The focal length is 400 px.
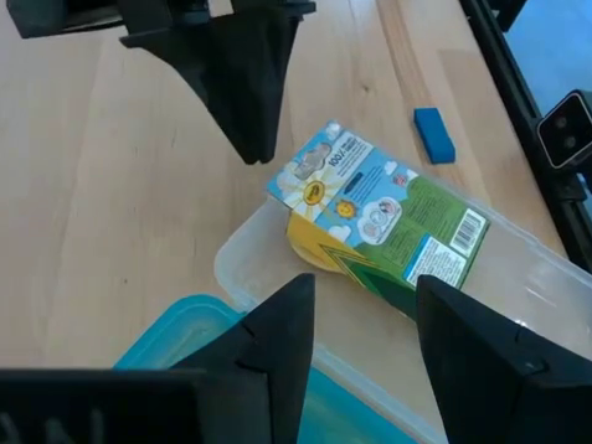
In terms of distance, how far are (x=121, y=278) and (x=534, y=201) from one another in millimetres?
289

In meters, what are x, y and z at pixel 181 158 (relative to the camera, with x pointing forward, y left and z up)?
(0.281, 0.077, 0.043)

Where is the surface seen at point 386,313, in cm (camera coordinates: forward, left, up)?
(24.0, -5.5, -5.5)

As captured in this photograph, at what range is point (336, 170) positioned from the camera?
9.13 inches

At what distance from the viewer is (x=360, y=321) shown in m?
0.236

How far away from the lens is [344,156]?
0.238 m

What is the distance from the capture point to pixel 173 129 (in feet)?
0.959

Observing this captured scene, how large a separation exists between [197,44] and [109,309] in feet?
0.486

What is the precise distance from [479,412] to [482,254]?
219 millimetres

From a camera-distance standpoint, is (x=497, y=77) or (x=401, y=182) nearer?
(x=401, y=182)

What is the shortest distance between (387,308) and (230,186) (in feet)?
0.424

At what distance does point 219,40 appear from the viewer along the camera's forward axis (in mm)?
178

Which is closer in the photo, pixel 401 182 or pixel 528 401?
pixel 528 401

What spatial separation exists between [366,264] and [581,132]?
19.7 cm

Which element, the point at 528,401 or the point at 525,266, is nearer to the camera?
the point at 528,401

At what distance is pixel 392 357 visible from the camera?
22.7 centimetres

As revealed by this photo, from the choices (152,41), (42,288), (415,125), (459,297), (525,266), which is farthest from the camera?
(415,125)

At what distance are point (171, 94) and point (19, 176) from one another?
0.113 meters

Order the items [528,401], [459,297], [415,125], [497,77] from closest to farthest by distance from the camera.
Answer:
[528,401]
[459,297]
[415,125]
[497,77]

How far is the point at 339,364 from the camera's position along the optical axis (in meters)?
0.221

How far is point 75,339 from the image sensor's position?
0.725ft

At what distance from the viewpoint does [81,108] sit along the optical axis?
29.4 cm

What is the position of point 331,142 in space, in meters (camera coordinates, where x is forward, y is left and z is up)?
(0.242, -0.022, 0.048)
